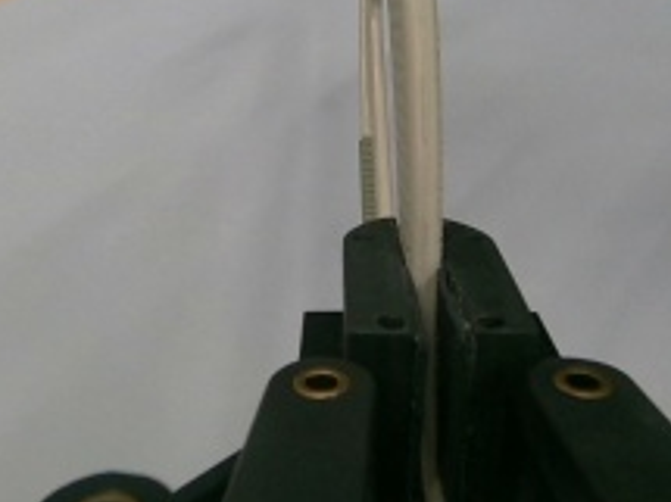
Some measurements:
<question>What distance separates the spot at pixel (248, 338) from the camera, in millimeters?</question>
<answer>254 millimeters</answer>
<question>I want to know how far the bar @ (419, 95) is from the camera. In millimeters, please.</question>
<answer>88 millimeters</answer>
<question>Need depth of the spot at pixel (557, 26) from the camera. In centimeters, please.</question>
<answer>39.8 centimeters</answer>
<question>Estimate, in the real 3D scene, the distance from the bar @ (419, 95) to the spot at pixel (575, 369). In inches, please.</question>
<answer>1.6 inches</answer>
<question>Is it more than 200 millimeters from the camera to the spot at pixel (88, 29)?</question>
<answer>Yes</answer>
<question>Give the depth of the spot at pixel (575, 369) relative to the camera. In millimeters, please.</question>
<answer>75 millimeters</answer>
